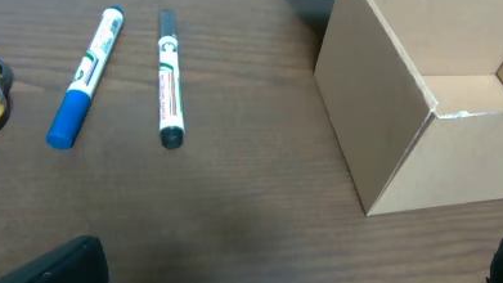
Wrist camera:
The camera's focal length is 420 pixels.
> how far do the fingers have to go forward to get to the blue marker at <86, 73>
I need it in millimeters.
193 millimeters
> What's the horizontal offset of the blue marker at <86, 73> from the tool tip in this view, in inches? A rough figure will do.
left 6 inches
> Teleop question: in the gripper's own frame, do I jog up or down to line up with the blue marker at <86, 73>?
down
